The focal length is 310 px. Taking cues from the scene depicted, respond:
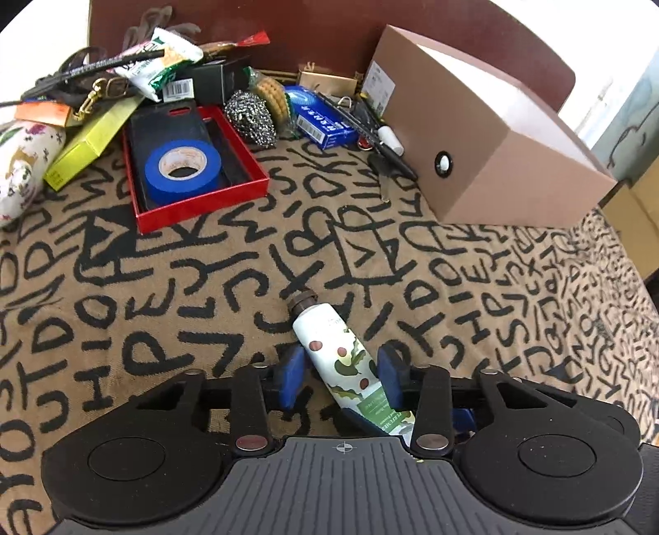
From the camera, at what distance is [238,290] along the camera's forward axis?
0.574 ft

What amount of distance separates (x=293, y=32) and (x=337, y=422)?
1.409 feet

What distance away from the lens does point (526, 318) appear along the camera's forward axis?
24.2 centimetres

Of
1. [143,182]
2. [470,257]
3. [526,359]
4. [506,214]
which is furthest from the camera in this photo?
[506,214]

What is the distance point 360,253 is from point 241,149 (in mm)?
133

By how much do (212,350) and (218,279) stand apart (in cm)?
4.5

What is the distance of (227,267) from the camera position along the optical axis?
0.596 ft

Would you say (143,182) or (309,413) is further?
(143,182)

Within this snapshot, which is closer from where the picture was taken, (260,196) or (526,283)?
(260,196)

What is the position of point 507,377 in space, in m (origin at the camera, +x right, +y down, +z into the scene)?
(0.055, 0.033, 0.088)

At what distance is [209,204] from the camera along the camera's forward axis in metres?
0.196

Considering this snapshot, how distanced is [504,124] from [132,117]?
1.041ft

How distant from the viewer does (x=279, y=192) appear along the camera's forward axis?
0.233m

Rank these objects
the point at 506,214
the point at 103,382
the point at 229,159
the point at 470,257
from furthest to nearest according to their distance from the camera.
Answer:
1. the point at 506,214
2. the point at 470,257
3. the point at 229,159
4. the point at 103,382

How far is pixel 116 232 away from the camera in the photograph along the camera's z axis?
6.62 inches

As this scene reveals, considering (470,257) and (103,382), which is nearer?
(103,382)

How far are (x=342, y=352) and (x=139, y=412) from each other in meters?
0.099

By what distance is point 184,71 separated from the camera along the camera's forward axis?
0.706 ft

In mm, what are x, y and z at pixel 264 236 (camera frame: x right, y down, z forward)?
(-53, -30, 204)

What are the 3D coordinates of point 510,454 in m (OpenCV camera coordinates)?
(0.036, 0.037, 0.051)

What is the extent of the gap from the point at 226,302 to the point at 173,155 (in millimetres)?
121

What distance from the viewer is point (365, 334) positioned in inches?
7.25

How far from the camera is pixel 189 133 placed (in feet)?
0.724
